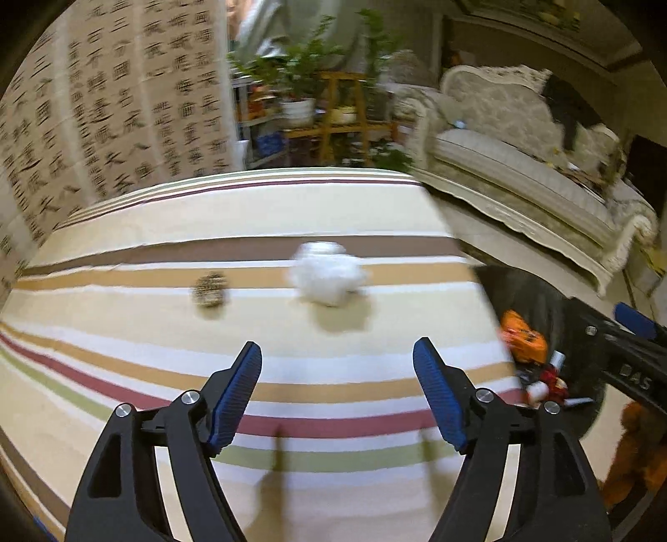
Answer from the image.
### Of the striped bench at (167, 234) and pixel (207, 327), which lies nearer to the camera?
Of the two, the striped bench at (167, 234) and pixel (207, 327), the one nearest the camera is pixel (207, 327).

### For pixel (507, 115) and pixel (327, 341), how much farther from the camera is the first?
Depth-wise, pixel (507, 115) exceeds pixel (327, 341) by 1.108 m.

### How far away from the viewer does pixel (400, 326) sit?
The distance between the lens and pixel (400, 326) is 0.171 m.

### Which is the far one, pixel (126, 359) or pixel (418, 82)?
From the camera's viewpoint, the farther of pixel (126, 359) and pixel (418, 82) is pixel (418, 82).

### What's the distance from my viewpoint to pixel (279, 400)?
The camera's distance to pixel (279, 400) comes out to 0.135 m.

